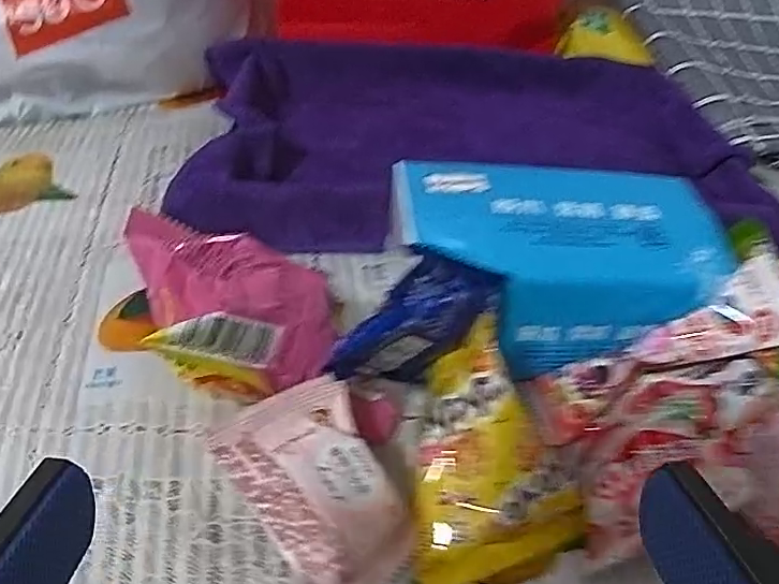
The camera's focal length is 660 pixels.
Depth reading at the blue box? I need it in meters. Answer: ~0.261 metres
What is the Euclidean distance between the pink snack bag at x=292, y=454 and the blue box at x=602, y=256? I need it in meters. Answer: ~0.148 metres
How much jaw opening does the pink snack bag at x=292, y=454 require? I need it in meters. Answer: ~0.044 metres
